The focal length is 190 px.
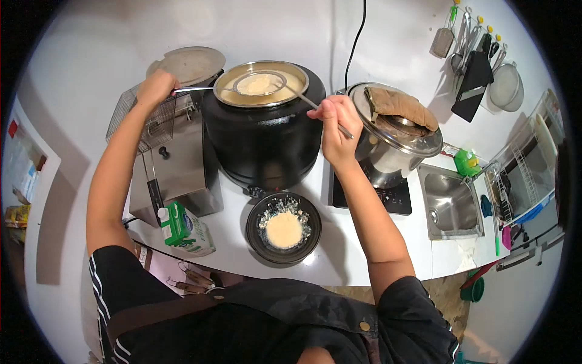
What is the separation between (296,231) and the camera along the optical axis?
1.694ft

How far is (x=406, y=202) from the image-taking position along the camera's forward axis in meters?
0.507

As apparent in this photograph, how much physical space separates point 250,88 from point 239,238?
40.7 centimetres

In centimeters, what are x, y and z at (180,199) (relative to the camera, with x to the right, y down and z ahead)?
(-30.8, 4.6, 48.1)

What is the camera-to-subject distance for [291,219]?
533 mm

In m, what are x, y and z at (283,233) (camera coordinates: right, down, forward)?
(-0.006, 0.139, 0.511)

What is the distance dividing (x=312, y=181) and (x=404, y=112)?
1.201 ft

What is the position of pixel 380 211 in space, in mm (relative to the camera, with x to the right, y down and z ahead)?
(163, 48, 287)

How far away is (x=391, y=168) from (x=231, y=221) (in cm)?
48.5

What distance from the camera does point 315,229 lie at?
0.485 metres

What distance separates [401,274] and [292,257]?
27.7 cm

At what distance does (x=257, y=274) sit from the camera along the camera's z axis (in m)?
0.492

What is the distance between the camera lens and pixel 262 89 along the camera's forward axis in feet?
1.175

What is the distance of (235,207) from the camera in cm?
56.7

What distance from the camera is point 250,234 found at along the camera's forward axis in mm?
468

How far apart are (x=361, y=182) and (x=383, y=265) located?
0.494ft

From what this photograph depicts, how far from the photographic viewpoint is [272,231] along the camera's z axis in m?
0.513
